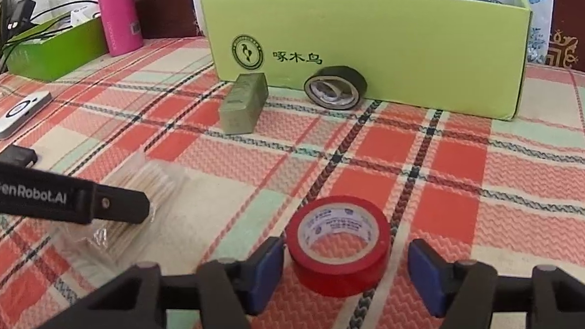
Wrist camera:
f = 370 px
closest between the black tape roll near x=333, y=87 and the red tape roll near x=342, y=214: The red tape roll.
true width of the black tape roll near x=333, y=87: 0.034 meters.
the black tape roll near x=333, y=87 span: 0.050 meters.
range to the lime-green box near x=434, y=52: 0.249 meters.
